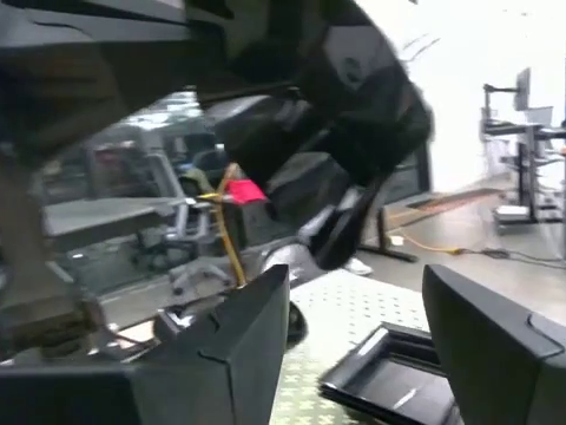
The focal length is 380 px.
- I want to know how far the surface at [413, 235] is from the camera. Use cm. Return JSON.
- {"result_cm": 372}
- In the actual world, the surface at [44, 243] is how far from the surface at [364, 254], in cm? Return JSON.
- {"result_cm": 320}
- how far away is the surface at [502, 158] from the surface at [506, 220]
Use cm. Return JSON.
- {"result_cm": 174}
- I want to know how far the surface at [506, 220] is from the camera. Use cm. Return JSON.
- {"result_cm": 333}
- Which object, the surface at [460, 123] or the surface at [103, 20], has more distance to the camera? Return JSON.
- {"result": "surface at [460, 123]"}
